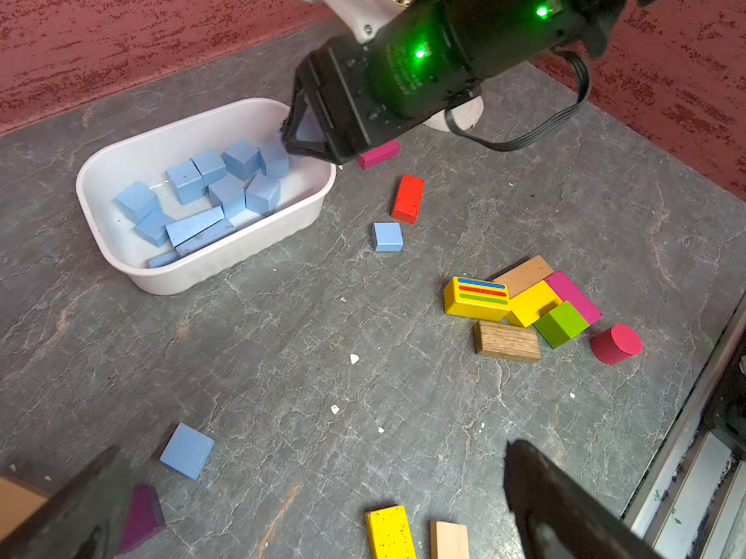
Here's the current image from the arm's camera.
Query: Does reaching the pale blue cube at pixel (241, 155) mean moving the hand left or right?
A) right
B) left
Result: B) left
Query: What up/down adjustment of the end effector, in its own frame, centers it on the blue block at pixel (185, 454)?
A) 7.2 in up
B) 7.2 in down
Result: B) 7.2 in down
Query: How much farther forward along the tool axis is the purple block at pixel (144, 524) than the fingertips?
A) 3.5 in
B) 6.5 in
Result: A) 3.5 in
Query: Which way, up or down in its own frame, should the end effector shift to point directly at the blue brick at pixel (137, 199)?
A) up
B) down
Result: B) down
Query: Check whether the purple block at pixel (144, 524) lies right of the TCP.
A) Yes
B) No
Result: B) No
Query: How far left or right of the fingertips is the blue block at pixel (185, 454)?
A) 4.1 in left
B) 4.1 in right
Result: A) 4.1 in left
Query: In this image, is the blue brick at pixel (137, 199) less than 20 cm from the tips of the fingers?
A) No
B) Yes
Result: A) No
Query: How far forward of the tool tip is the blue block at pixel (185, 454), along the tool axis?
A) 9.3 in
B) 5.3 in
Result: B) 5.3 in
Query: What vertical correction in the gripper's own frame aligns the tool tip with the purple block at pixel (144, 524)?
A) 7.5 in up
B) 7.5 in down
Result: B) 7.5 in down
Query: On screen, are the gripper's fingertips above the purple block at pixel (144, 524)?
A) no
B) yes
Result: B) yes
